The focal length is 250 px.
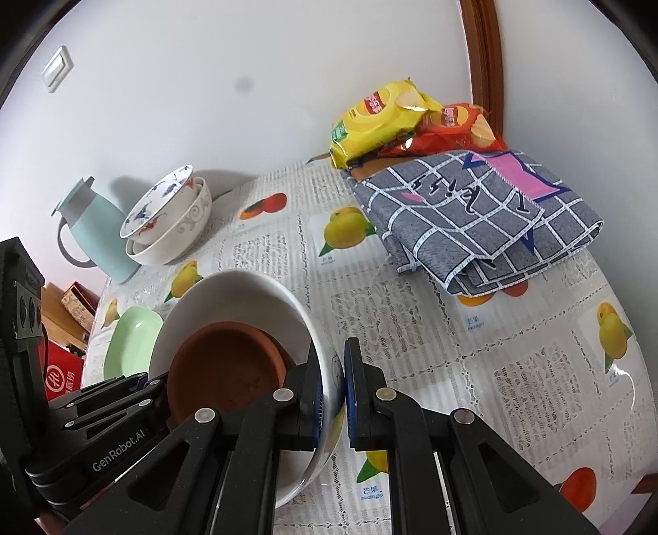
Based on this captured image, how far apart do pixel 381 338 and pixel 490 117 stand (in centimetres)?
53.5

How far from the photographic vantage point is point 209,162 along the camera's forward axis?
42.2 centimetres

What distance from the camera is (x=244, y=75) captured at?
0.310m

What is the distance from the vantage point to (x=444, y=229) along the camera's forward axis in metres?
0.203

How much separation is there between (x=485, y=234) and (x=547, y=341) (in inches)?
4.67

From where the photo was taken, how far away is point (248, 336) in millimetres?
112

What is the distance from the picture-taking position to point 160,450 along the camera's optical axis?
46mm

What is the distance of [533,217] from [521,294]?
0.087 metres

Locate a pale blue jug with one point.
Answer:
(93,231)

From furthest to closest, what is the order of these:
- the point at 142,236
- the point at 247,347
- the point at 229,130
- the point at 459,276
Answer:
the point at 229,130 > the point at 142,236 > the point at 459,276 > the point at 247,347

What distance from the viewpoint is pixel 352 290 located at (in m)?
0.253

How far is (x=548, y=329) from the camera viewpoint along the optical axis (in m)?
0.169

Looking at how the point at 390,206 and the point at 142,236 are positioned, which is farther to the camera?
the point at 142,236

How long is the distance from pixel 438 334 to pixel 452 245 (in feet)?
0.256

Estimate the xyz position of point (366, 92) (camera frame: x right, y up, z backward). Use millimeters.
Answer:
(60, 351, -376)

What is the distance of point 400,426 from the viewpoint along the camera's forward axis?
0.205ft

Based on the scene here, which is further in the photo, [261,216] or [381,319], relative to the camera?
[261,216]

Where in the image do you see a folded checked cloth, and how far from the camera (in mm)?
[477, 218], 225 mm

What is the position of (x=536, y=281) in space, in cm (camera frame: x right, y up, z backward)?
(20.5, 0.0, -19.7)
